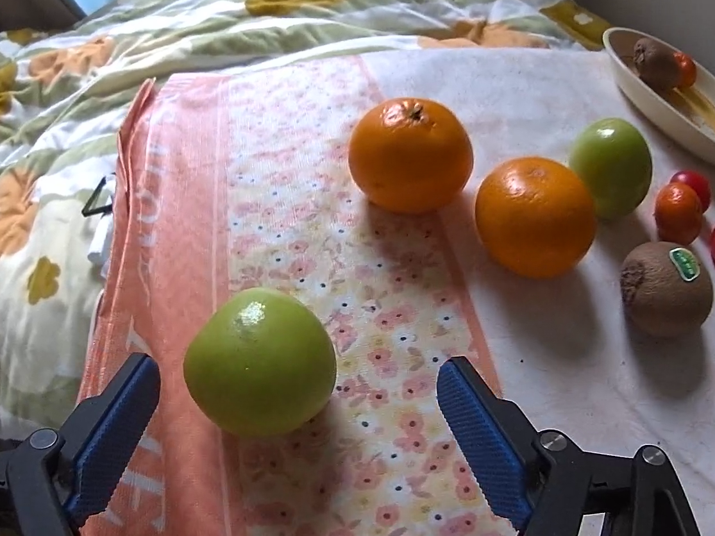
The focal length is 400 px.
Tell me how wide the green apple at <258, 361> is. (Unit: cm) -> 4.8
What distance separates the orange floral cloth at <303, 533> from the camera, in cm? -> 11.9
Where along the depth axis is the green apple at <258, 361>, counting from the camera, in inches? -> 4.5
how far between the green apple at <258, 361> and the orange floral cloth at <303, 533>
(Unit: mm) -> 72
